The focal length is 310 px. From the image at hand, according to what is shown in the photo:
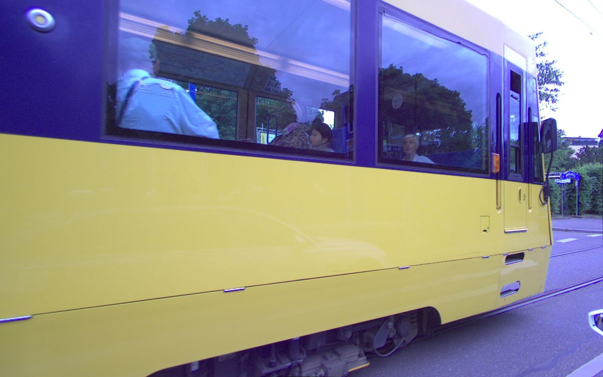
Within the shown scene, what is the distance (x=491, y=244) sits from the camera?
9.96 ft

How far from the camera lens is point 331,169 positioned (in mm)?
2073

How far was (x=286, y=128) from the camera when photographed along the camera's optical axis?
2.60 meters

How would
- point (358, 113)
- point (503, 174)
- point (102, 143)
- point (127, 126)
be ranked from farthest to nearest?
point (503, 174) → point (358, 113) → point (127, 126) → point (102, 143)

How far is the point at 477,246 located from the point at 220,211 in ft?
8.09

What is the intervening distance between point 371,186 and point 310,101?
739 mm

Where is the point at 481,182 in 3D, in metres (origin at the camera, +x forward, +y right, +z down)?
(2.97, 1.71, -0.08)

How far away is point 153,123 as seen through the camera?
1536mm

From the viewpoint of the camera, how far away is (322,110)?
2.04m

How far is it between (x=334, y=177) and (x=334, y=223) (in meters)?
0.30

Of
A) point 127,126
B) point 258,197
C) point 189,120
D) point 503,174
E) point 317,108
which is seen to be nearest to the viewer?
point 127,126

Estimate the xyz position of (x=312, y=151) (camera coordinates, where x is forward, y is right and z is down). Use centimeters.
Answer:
(220, 6, -27)

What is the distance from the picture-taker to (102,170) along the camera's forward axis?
4.28ft

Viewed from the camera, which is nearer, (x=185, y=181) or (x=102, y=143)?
(x=102, y=143)

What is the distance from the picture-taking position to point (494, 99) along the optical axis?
10.2ft

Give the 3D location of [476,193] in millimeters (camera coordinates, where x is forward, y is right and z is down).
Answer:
(2902, 1622, 20)

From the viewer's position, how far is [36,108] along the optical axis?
131 cm

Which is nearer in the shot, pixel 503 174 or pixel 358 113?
pixel 358 113

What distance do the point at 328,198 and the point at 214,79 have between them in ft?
3.25

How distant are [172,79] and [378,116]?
52.9 inches

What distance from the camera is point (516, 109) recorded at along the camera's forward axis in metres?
3.31

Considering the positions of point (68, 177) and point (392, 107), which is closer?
point (68, 177)

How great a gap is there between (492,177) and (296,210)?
2.29 meters
